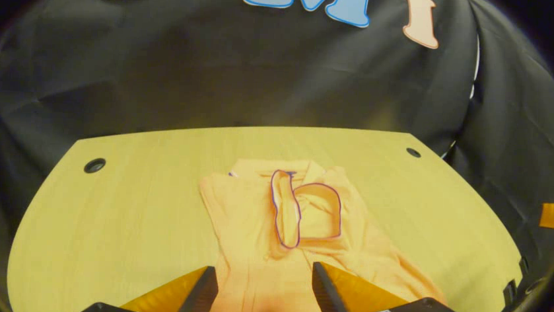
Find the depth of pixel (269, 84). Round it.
55 cm
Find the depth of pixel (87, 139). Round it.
46 cm
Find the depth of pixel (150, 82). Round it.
45 cm
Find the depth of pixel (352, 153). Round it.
56 cm
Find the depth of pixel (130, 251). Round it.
22 cm
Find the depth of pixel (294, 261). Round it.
24 cm
